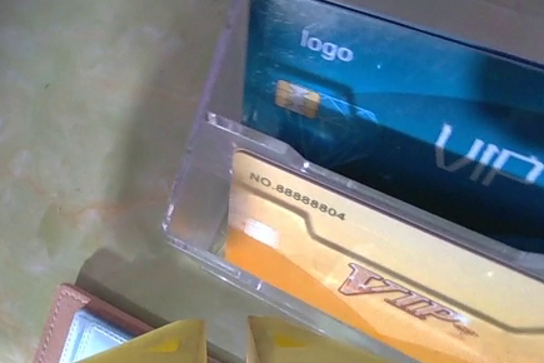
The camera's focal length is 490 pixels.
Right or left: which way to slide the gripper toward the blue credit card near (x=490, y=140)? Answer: Right
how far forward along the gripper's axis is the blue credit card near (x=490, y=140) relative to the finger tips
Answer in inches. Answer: 0.9 in
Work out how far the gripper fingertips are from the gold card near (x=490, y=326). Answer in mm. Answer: 64 mm
